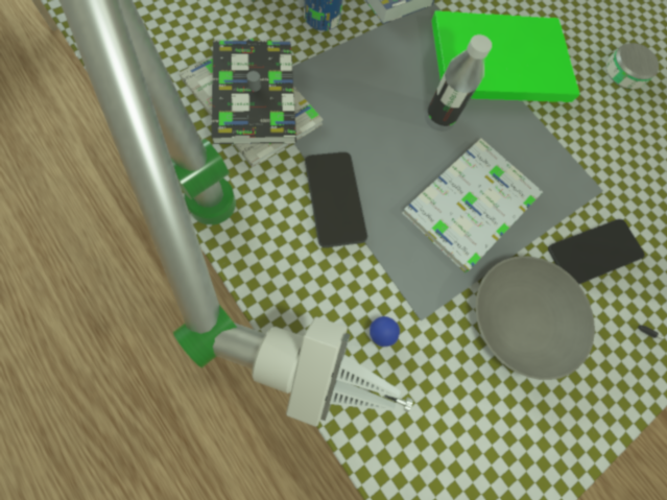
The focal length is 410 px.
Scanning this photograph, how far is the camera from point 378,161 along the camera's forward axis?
680mm

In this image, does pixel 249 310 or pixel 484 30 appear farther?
pixel 484 30

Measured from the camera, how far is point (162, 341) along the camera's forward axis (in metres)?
1.23

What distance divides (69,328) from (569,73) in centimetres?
143.3

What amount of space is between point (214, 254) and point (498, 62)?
61.2 cm

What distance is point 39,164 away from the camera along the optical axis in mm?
1374

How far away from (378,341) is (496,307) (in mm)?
200

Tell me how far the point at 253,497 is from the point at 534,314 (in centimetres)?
94.1

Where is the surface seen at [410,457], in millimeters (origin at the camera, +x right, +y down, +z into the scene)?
(104, 278, 543)

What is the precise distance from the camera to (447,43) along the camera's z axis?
2.452ft

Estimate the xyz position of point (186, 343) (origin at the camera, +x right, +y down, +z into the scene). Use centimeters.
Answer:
(-16.2, 10.4, 44.7)

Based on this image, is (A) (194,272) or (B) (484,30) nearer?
(A) (194,272)

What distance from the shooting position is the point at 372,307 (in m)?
0.60

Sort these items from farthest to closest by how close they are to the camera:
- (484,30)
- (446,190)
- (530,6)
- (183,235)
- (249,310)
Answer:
(530,6)
(484,30)
(446,190)
(249,310)
(183,235)

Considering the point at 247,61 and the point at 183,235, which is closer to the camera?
the point at 183,235

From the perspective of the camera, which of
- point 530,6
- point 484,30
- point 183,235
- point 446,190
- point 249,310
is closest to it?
point 183,235

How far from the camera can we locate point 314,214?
2.066ft

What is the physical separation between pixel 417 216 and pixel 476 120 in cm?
23.7

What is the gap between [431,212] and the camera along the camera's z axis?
642 mm

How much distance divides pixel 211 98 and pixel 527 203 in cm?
54.9

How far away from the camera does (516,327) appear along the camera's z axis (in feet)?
2.00

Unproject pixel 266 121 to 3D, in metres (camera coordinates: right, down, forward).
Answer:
(-0.107, -0.205, 0.648)

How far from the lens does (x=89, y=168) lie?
138.7 cm
